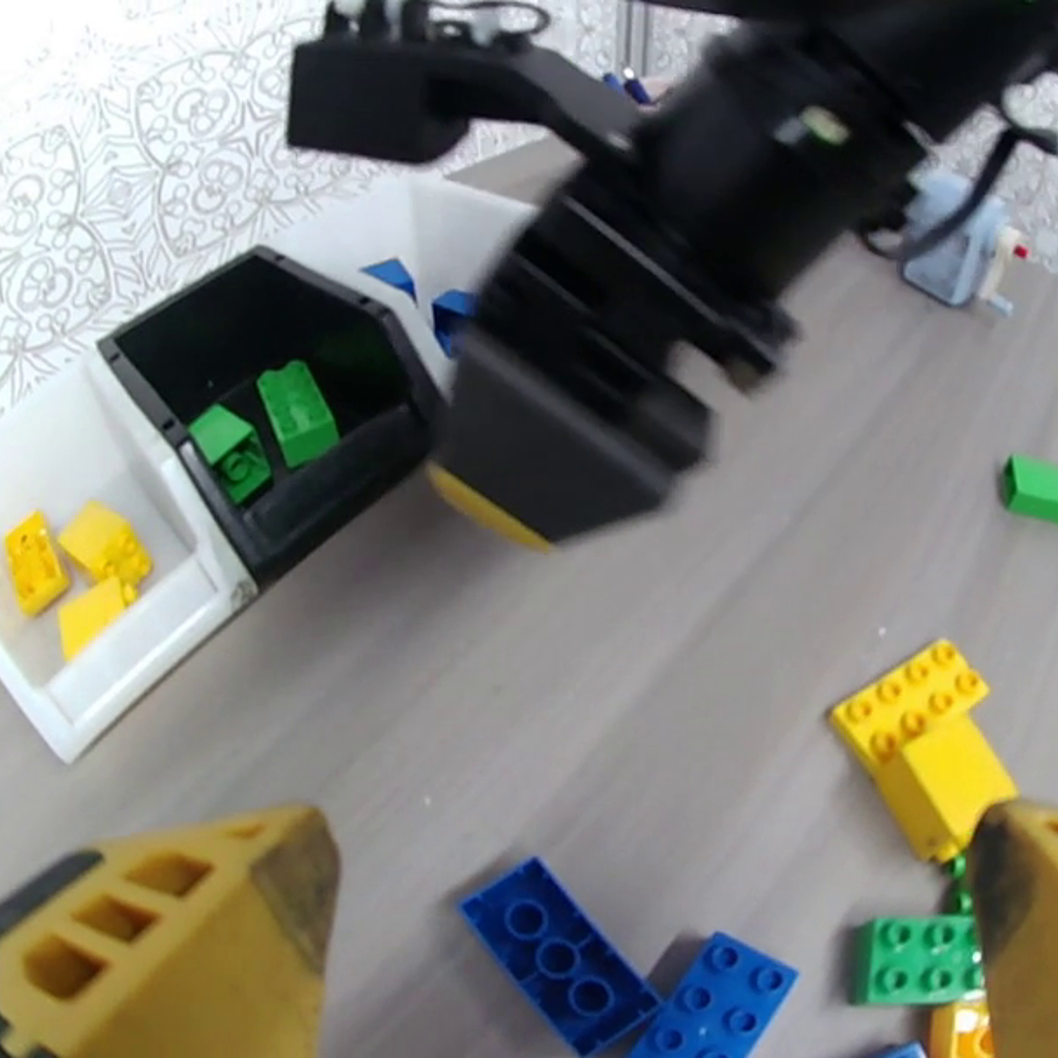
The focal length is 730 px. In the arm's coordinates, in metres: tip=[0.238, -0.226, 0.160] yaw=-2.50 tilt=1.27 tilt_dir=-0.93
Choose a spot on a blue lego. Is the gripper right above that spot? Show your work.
Blue lego: pixel (562, 964)
Spot straight below the gripper: (630, 980)
Gap right in the image ~ -0.021 m
Gap up in the image ~ 0.005 m
Image right, in the arm's axes = (cos(yaw), sin(yaw)) = (cos(-2.50), sin(-2.50)) = (-0.801, -0.598)
Image up, in the arm's axes = (-sin(yaw), cos(yaw)) = (0.598, -0.801)
Move = gap right * image right + gap up * image up = -0.021 * (-0.801, -0.598) + 0.005 * (0.598, -0.801) = (0.020, 0.009) m
Goal = tip + move = (0.238, -0.226) + (0.020, 0.009) = (0.258, -0.217) m
Distance to move = sqrt(0.020**2 + 0.009**2) = 0.022 m
Lined up (within 0.02 m)? 0.022 >= 0.02, so no
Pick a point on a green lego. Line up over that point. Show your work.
Green lego: pixel (910, 961)
Spot straight below the gripper: (630, 980)
Gap right in the image ~ 0.089 m
Gap up in the image ~ -0.001 m
Image right, in the arm's axes = (cos(yaw), sin(yaw)) = (cos(-2.50), sin(-2.50)) = (-0.801, -0.598)
Image up, in the arm's axes = (-sin(yaw), cos(yaw)) = (0.598, -0.801)
Move = gap right * image right + gap up * image up = 0.089 * (-0.801, -0.598) + (-0.001) * (0.598, -0.801) = (-0.072, -0.052) m
Goal = tip + move = (0.238, -0.226) + (-0.072, -0.052) = (0.166, -0.278) m
Distance to move = sqrt((-0.072)**2 + (-0.052)**2) = 0.089 m
Lined up before the move (within 0.02 m)? 0.089 >= 0.02, so no
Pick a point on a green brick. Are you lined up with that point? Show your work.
Green brick: pixel (1041, 489)
Spot straight below the gripper: (630, 980)
Gap right in the image ~ 0.213 m
Gap up in the image ~ 0.217 m
Image right, in the arm's axes = (cos(yaw), sin(yaw)) = (cos(-2.50), sin(-2.50)) = (-0.801, -0.598)
Image up, in the arm's axes = (-sin(yaw), cos(yaw)) = (0.598, -0.801)
Move = gap right * image right + gap up * image up = 0.213 * (-0.801, -0.598) + 0.217 * (0.598, -0.801) = (-0.041, -0.301) m
Goal = tip + move = (0.238, -0.226) + (-0.041, -0.301) = (0.197, -0.527) m
Distance to move = sqrt((-0.041)**2 + (-0.301)**2) = 0.304 m
Lined up (within 0.02 m)? 0.304 >= 0.02, so no
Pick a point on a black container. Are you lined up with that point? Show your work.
Black container: pixel (195, 354)
Spot straight below the gripper: (630, 980)
Gap right in the image ~ -0.255 m
Gap up in the image ~ 0.283 m
Image right, in the arm's axes = (cos(yaw), sin(yaw)) = (cos(-2.50), sin(-2.50)) = (-0.801, -0.598)
Image up, in the arm's axes = (-sin(yaw), cos(yaw)) = (0.598, -0.801)
Move = gap right * image right + gap up * image up = -0.255 * (-0.801, -0.598) + 0.283 * (0.598, -0.801) = (0.373, -0.074) m
Goal = tip + move = (0.238, -0.226) + (0.373, -0.074) = (0.611, -0.300) m
Distance to move = sqrt(0.373**2 + (-0.074)**2) = 0.380 m
Lined up (within 0.02 m)? 0.380 >= 0.02, so no
